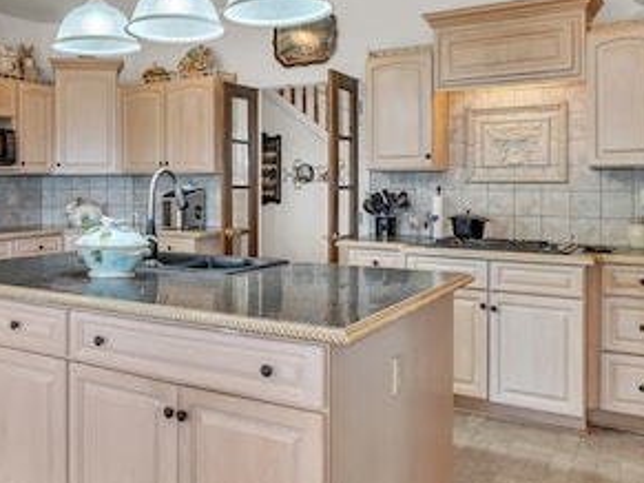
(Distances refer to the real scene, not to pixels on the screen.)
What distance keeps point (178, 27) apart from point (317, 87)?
3.04 meters

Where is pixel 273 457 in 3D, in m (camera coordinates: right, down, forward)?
(-0.14, 0.57, 1.79)

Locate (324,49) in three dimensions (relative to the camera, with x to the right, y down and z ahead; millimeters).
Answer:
(0, -1431, 4852)

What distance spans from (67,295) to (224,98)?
3.28 metres

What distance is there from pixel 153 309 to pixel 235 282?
0.48 metres

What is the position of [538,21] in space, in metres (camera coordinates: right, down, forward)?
(1.21, -1.27, 3.90)

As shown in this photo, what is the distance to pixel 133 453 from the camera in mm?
2006

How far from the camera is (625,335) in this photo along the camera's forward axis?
3744 mm

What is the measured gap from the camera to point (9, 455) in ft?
7.48

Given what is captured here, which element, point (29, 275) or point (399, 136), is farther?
point (399, 136)

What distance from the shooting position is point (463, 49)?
4072 millimetres

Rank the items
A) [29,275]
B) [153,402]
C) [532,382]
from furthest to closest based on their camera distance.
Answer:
[532,382] > [29,275] > [153,402]

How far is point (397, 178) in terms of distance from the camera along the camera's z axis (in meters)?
4.70

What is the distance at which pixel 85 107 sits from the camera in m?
5.21

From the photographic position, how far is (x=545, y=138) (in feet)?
14.0

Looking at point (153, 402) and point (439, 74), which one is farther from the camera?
point (439, 74)

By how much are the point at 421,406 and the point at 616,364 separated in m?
1.84

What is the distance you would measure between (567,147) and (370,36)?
1.52 meters

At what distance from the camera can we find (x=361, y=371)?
187 cm

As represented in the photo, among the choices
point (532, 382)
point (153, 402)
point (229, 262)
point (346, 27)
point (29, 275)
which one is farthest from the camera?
point (346, 27)

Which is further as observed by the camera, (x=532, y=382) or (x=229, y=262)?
(x=532, y=382)

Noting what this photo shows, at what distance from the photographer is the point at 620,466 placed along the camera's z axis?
3.36m

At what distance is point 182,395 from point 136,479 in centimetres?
35
